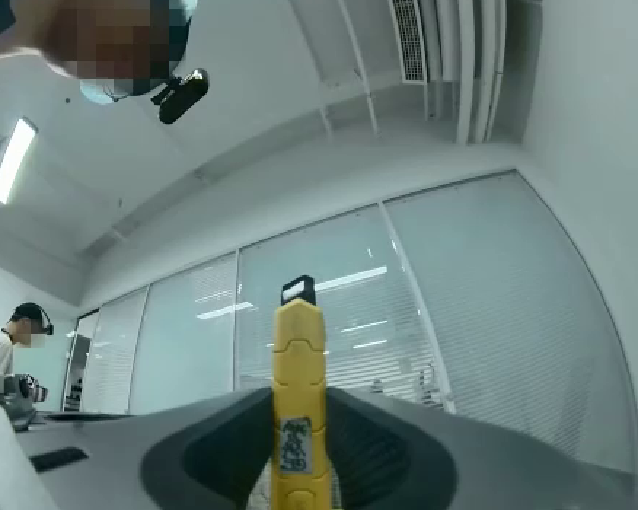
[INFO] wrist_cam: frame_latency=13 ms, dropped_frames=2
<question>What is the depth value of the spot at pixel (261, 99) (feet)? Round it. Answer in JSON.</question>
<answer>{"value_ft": 5}</answer>
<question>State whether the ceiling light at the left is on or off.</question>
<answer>The ceiling light at the left is on.</answer>
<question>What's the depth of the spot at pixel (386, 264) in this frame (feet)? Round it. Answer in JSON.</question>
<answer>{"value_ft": 4}</answer>
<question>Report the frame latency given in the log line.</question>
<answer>The frame latency is 13 ms.</answer>
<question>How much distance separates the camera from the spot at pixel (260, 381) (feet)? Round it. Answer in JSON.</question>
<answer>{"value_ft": 3}</answer>
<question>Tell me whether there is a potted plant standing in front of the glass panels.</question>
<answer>No, there is no potted plant in front of the glass panels.</answer>
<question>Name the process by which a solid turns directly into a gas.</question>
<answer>Sublimation</answer>
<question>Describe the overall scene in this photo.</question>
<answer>A gripper with dark, curved fingers holds a yellow tool upright in a white room, seen from a low, wide angle. Behind it is a row of large glass panels with blinds, and pipes and a vent run along the ceiling. Two people wearing headgear are partly visible on the left, with their faces blurred out.</answer>
